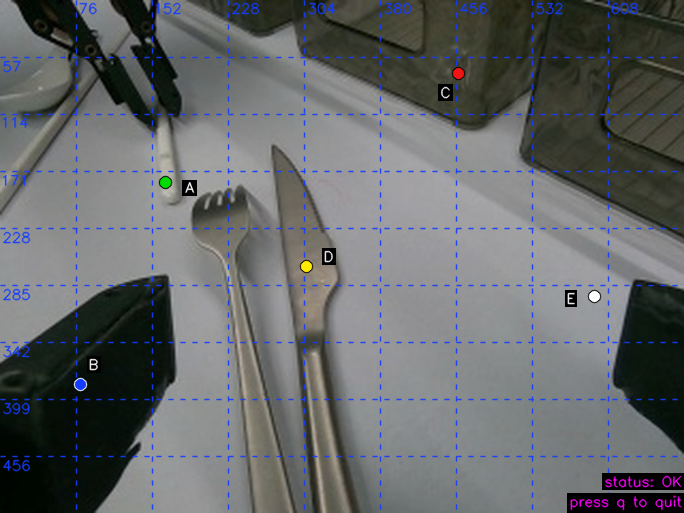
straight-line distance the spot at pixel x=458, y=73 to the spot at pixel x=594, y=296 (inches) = 4.9
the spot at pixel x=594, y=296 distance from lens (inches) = 6.7
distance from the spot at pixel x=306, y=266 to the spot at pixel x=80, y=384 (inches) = 5.2
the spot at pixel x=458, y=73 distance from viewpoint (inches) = 8.9
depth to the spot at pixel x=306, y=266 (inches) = 7.6
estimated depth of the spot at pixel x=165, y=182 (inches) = 9.3
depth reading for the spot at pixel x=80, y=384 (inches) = 2.5
